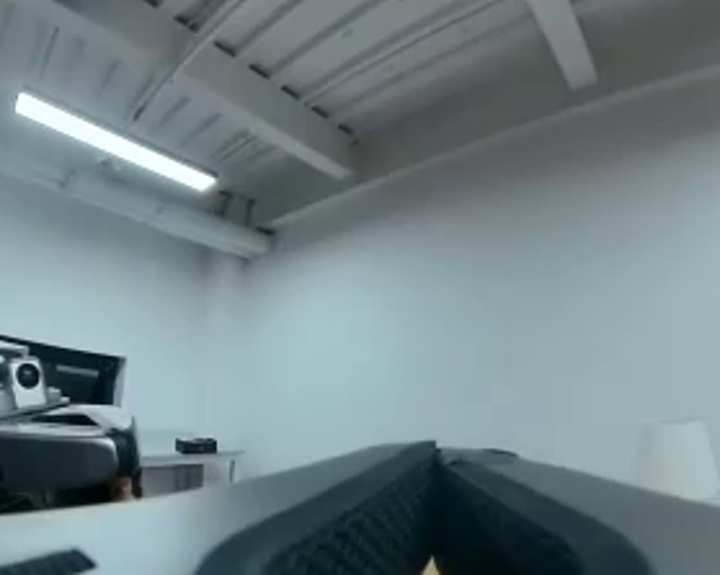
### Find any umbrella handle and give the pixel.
Not visible

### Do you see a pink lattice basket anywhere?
Nope

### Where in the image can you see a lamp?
<674, 460>

